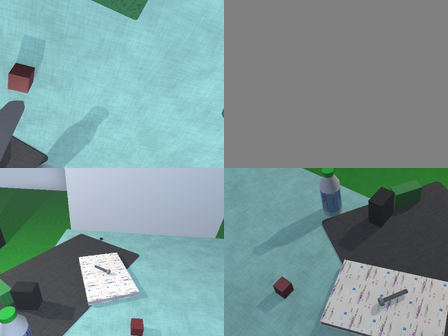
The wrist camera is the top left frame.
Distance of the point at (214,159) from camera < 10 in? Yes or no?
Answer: No.
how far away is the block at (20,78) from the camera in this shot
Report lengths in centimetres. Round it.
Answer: It's 31 cm away.
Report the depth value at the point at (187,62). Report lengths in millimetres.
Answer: About 335 mm from the camera.
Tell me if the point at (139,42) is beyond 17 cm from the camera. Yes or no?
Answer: Yes.
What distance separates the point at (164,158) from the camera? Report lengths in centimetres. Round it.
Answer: 48 cm or so.
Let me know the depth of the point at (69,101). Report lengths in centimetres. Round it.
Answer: Looks like 38 cm.
